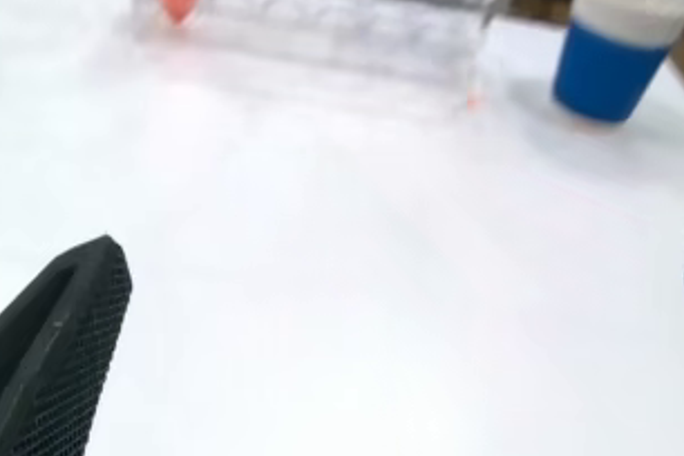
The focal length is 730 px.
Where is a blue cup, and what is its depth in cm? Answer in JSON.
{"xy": [631, 10], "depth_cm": 44.8}
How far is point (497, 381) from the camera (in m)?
0.316
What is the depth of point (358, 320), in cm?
32.8
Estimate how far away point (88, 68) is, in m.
0.459
